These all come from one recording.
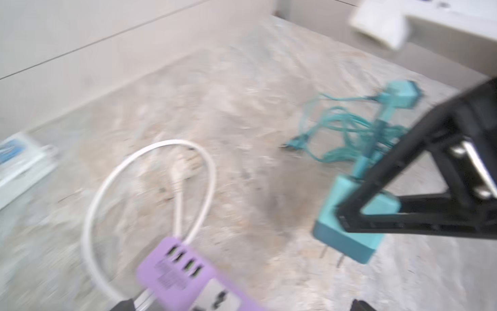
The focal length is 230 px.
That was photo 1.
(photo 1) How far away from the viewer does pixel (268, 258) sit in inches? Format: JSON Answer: {"estimate_in": 10}
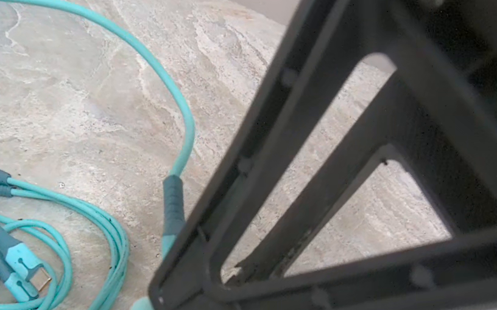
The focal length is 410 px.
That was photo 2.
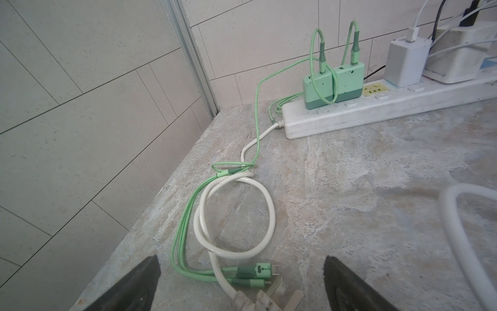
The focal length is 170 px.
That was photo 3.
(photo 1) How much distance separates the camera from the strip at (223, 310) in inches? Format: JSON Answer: {"estimate_in": 7}
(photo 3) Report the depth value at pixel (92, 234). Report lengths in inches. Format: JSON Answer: {"estimate_in": 11}
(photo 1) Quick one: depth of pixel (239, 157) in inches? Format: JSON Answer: {"estimate_in": 14}
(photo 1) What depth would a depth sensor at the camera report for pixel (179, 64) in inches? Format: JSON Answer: {"estimate_in": 20}
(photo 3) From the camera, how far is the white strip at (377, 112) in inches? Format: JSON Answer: {"estimate_in": 10}
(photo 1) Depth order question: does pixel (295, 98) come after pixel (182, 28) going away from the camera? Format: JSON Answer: {"estimate": false}
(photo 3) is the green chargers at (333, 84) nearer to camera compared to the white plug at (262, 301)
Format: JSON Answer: {"estimate": false}
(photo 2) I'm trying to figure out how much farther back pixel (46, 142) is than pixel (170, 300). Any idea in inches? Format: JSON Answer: {"estimate_in": 8}
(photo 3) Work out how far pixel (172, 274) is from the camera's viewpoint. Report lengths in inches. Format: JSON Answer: {"estimate_in": 8}
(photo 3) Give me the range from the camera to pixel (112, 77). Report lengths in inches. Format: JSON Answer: {"estimate_in": 12}
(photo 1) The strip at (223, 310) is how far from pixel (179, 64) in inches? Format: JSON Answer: {"estimate_in": 19}
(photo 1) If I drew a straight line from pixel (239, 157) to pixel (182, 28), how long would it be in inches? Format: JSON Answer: {"estimate_in": 14}
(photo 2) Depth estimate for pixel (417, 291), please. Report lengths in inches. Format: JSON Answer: {"estimate_in": 2}
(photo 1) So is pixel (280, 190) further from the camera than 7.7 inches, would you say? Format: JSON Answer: {"estimate": true}
